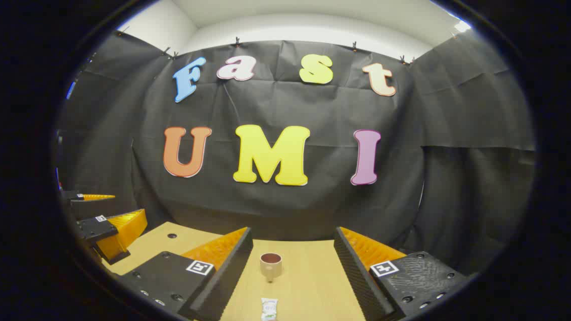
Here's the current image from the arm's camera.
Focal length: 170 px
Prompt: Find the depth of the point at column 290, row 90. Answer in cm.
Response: 68.6

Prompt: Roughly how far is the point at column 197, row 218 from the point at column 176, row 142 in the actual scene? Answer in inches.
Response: 17.7

